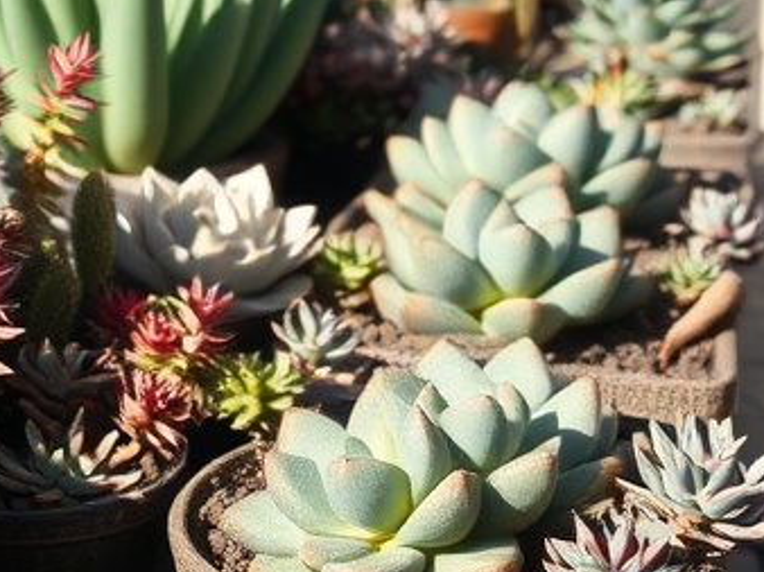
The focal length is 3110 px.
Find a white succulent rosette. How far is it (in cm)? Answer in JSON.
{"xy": [218, 238], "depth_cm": 175.5}
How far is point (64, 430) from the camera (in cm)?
158.3
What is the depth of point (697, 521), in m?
1.382
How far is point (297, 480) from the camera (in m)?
1.362
